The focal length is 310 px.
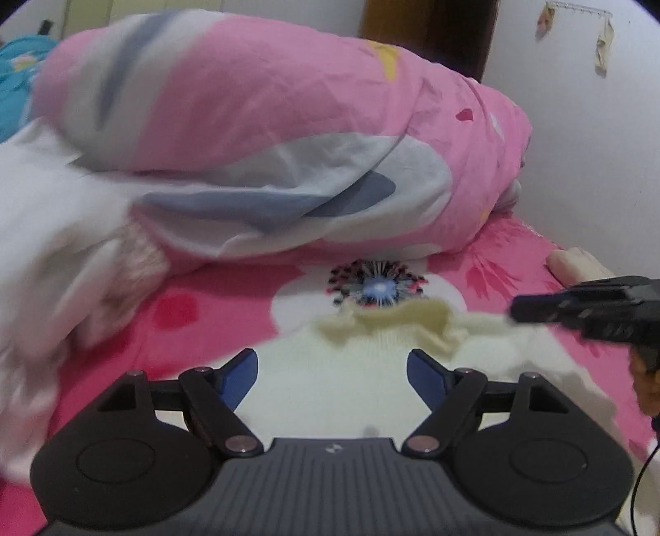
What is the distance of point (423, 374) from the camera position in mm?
129

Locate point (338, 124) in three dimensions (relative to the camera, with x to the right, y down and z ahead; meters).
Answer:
(0.006, -0.148, 0.261)

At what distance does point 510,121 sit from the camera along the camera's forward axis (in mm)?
636

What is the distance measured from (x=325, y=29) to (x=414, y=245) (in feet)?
7.137

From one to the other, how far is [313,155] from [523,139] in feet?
2.411

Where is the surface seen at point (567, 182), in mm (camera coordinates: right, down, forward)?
(1186, -503, 1158)

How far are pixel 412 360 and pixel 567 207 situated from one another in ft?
5.260

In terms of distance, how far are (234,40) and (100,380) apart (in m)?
0.317

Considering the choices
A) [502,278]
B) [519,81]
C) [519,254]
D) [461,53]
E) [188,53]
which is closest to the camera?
[188,53]

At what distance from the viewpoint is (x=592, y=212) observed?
3.450 ft

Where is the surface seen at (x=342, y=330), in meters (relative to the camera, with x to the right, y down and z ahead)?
(0.010, 0.043, 0.275)

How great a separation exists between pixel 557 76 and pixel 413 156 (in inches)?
64.50

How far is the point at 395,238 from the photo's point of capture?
353 millimetres

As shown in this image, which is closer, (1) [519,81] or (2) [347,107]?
(2) [347,107]

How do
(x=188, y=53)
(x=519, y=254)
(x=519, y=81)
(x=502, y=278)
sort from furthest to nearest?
(x=519, y=81), (x=519, y=254), (x=502, y=278), (x=188, y=53)

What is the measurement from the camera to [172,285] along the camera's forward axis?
30.1 centimetres

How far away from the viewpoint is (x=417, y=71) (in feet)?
1.167

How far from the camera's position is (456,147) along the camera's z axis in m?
0.372

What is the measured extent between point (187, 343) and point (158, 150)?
0.612 feet

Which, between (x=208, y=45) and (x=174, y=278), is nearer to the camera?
(x=208, y=45)

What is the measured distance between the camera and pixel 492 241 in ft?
1.861

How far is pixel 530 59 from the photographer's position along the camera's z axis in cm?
114.1
